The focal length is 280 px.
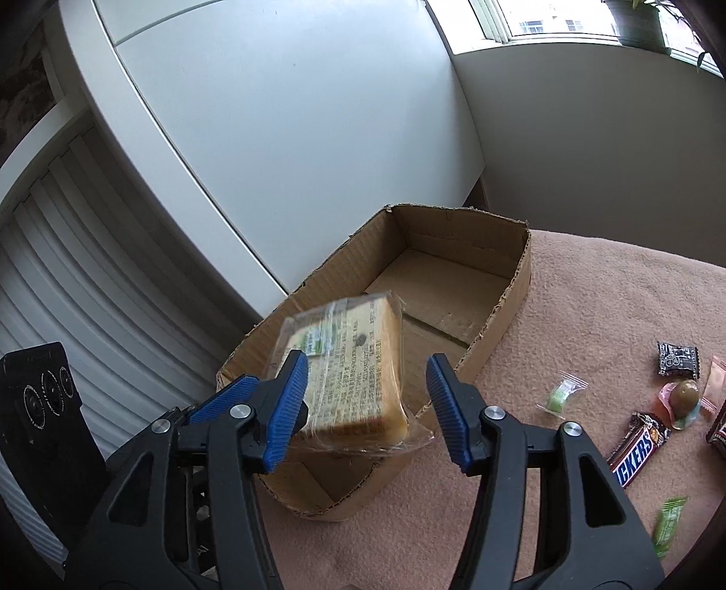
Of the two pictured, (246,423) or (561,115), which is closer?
(246,423)

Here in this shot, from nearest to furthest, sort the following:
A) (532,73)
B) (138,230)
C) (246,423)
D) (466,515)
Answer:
1. (246,423)
2. (466,515)
3. (138,230)
4. (532,73)

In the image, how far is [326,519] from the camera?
0.119 m

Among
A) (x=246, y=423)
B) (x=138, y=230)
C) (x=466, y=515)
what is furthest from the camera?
(x=138, y=230)

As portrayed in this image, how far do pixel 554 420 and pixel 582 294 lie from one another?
113 millimetres

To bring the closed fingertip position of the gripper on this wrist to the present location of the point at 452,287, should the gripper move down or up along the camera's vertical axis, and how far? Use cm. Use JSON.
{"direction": "up", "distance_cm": 3.5}

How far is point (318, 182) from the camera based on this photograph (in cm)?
30.3

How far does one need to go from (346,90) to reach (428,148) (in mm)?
204

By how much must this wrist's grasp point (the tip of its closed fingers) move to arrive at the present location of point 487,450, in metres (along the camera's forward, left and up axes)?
(-0.066, -0.033, -0.010)

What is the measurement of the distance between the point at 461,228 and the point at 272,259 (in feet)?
0.625

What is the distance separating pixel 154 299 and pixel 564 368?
1.453 feet

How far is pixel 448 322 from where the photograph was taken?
9.11 inches

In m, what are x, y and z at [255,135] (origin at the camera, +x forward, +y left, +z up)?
(0.234, 0.109, 0.150)

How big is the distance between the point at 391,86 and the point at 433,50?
0.723ft

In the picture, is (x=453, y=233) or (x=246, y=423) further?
(x=453, y=233)

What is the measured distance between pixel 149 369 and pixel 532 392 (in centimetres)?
44.3

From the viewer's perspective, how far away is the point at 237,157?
0.226 m

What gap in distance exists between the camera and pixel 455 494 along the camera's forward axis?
0.443ft

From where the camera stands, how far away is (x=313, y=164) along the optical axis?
293mm

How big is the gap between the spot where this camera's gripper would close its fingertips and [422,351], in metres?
0.108

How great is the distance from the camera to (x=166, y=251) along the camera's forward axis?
291mm

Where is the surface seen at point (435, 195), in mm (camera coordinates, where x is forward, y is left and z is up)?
(493, -133, 169)

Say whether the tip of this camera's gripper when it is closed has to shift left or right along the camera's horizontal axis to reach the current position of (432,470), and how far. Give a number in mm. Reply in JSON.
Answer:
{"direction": "right", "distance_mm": 44}

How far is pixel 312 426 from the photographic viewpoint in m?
0.119

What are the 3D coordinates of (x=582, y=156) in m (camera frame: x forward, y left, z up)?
(0.450, -0.508, 0.301)

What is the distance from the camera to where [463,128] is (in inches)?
21.44

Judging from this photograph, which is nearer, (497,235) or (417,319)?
(497,235)
